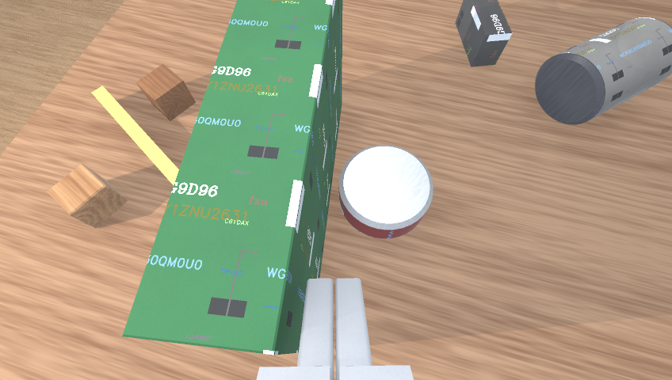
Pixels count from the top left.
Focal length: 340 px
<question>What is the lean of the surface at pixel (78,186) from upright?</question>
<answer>90°</answer>
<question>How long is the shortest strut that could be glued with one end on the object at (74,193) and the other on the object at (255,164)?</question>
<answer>6 in</answer>
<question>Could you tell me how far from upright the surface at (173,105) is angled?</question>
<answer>0°</answer>
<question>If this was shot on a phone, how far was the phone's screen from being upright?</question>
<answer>65°</answer>
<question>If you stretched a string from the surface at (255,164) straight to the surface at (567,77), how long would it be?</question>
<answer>13 in</answer>
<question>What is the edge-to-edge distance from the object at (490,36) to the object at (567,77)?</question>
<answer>2 in</answer>
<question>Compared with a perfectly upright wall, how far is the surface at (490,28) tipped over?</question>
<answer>90°</answer>
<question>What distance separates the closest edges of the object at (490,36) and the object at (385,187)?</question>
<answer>6 in</answer>
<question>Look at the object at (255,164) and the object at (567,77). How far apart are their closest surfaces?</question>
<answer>8 in</answer>
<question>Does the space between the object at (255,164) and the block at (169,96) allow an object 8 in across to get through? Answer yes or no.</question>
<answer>No</answer>
